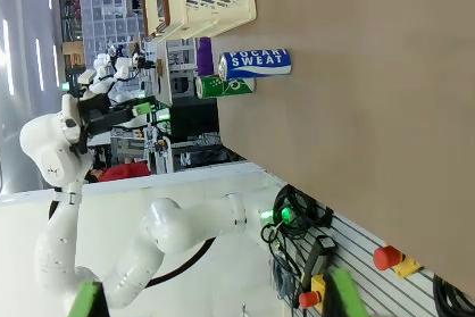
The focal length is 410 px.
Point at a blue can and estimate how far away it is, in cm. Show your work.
Location: (260, 63)
Opposite edges: (218, 66), (290, 61)
Span in the image = sqrt((290 - 218)**2 + (66 - 61)**2) = 72 px
True span ~ 13.7 cm
Depth = focal length * true span / span in the image = 410 * 13.7 / 72 = 78.0 cm
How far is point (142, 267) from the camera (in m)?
1.056
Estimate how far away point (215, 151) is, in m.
4.363
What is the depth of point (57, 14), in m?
6.649
